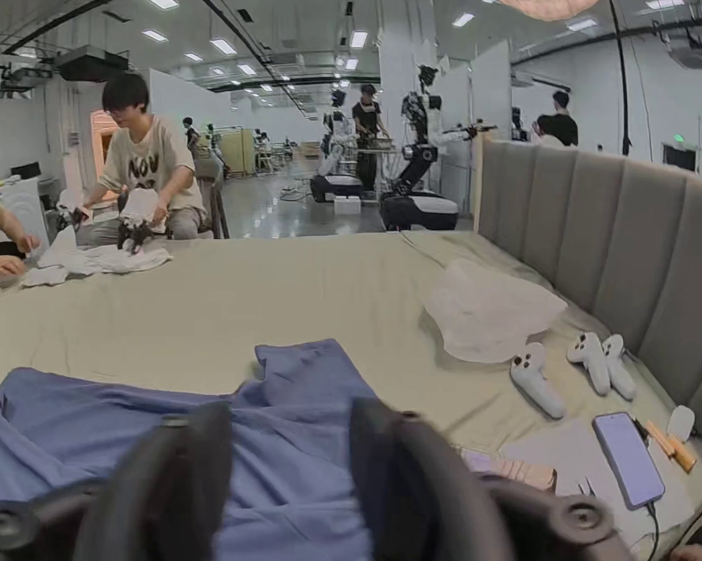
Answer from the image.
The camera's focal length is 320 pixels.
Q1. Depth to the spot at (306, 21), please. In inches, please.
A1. I'd estimate 221.8 in.

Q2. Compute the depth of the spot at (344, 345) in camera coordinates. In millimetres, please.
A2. The spot at (344, 345) sits about 537 mm away.

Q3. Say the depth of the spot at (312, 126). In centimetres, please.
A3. The spot at (312, 126) sits about 685.6 cm away.

